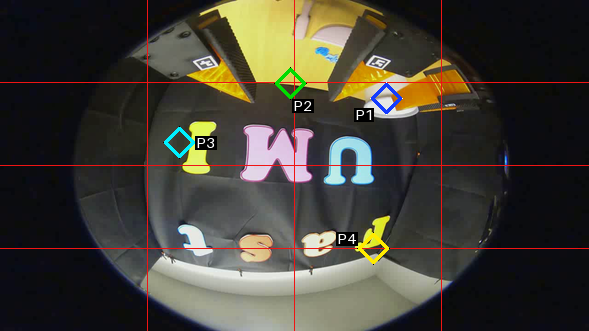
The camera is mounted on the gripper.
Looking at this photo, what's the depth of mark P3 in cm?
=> 56.0 centimeters
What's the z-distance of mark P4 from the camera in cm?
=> 83.5 centimeters
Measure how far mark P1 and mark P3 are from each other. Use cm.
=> 87.4 centimeters
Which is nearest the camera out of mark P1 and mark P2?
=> mark P1
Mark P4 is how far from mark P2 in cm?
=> 139.0 centimeters
